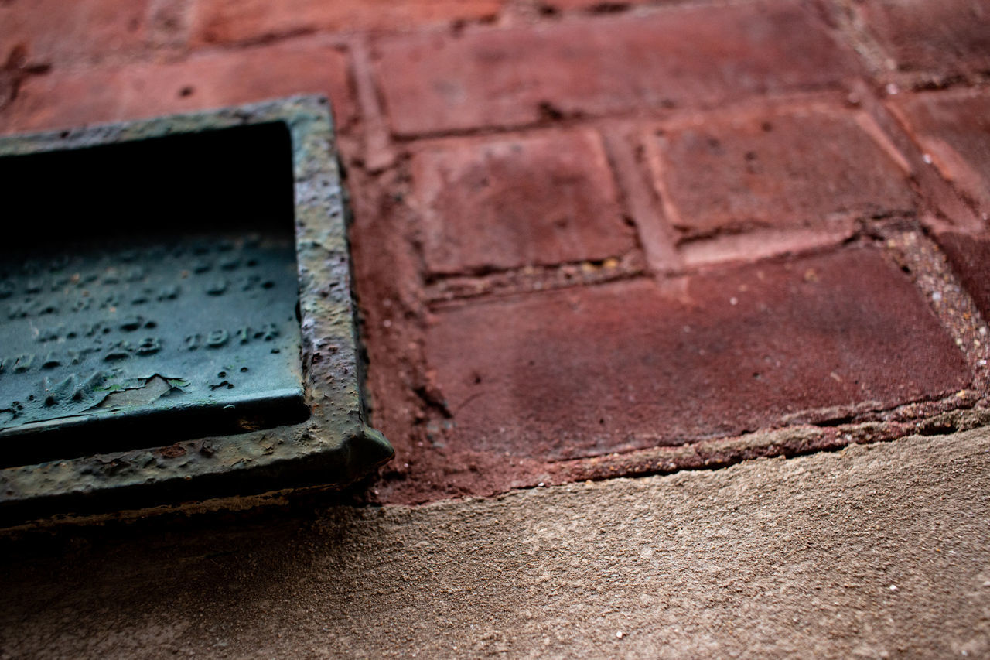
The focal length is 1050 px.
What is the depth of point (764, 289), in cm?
44.4
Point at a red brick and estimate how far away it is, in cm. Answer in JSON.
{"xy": [688, 359], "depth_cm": 42.4}
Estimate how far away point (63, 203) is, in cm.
45.4
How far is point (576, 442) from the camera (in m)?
0.40
